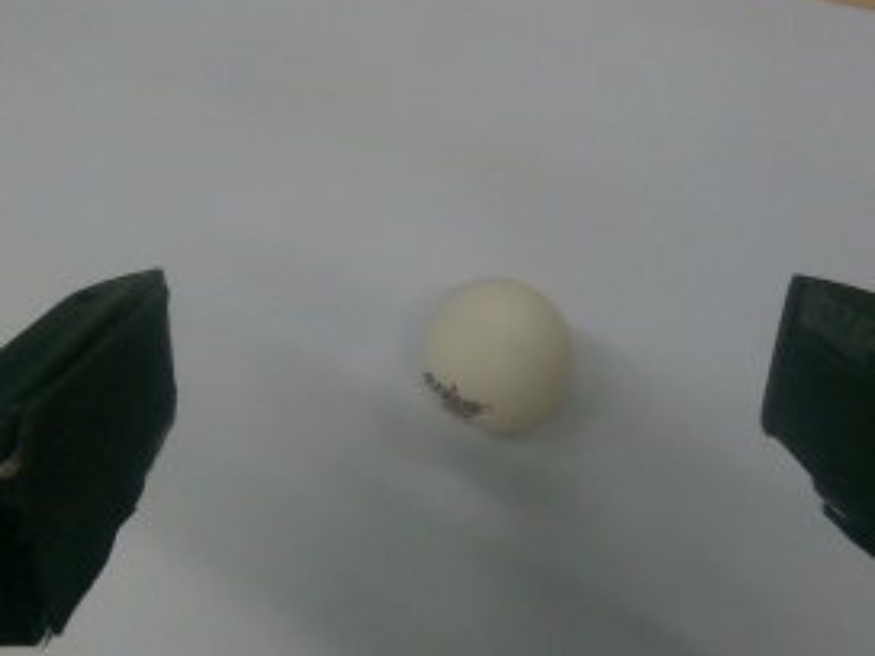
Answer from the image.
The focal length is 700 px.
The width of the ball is 1.5 inches.
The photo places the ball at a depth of 6.6 inches.
